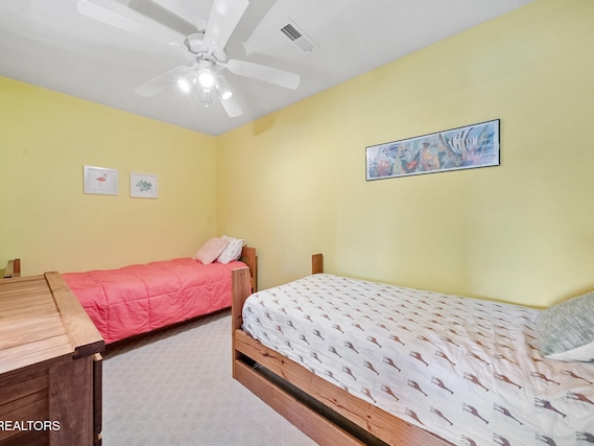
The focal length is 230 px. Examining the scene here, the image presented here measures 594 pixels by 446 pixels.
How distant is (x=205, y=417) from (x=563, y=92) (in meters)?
2.82

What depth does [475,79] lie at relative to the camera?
159cm

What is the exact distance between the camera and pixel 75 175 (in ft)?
8.41

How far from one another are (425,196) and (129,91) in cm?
298

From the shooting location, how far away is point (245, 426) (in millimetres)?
1339

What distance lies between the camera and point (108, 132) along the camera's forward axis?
2.75 meters

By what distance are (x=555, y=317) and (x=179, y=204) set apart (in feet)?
12.3

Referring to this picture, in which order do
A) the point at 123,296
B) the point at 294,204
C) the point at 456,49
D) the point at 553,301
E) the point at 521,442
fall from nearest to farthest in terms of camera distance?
the point at 521,442 → the point at 553,301 → the point at 456,49 → the point at 123,296 → the point at 294,204

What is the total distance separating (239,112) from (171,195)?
6.22 ft

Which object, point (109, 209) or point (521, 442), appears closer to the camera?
point (521, 442)

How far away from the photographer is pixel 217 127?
3.35 metres

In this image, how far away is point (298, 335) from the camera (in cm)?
132

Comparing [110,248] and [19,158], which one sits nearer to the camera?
[19,158]

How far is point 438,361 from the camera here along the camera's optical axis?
3.01 ft

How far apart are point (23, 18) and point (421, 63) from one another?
273 centimetres

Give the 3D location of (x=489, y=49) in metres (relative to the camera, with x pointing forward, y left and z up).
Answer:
(1.54, -1.28, 1.15)

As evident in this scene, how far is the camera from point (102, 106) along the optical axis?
270 cm

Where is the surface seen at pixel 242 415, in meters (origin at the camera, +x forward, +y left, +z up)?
(1.41, 0.32, -1.15)

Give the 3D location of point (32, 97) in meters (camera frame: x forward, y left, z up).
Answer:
(2.31, 2.56, 1.22)

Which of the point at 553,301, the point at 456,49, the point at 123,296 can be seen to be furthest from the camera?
the point at 123,296

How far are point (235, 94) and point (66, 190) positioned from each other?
81.1 inches

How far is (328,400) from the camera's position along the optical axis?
120 cm
